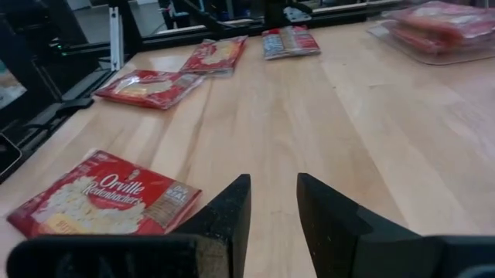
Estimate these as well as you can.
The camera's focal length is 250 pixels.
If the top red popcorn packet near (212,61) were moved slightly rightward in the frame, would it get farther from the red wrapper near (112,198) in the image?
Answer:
yes
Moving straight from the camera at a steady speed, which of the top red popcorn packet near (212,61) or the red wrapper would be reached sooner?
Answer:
the red wrapper
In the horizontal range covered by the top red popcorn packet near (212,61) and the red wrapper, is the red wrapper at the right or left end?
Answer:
left
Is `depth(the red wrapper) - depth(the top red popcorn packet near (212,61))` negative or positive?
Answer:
negative
